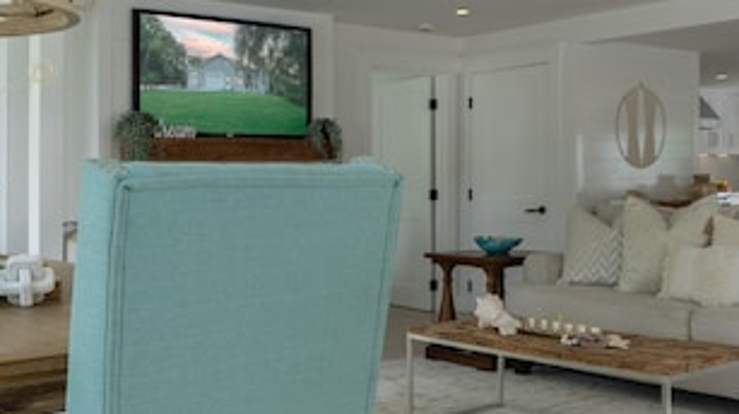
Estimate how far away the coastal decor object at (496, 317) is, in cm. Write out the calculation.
Endpoints: (474, 320), (519, 320)
Physical size ≈ 19.9 cm
Size in pixels = 519 − 474 = 45 px
Focal length ≈ 890 px
Depth = focal length × physical size ÷ size in pixels = 890 × 19.9 ÷ 45 = 393.6 cm
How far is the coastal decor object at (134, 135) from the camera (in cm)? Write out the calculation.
Endpoints: (136, 110), (136, 161)
Physical size ≈ 31.8 cm
Size in pixels = 161 − 110 = 51 px
Depth = focal length × physical size ÷ size in pixels = 890 × 31.8 ÷ 51 = 554.9 cm
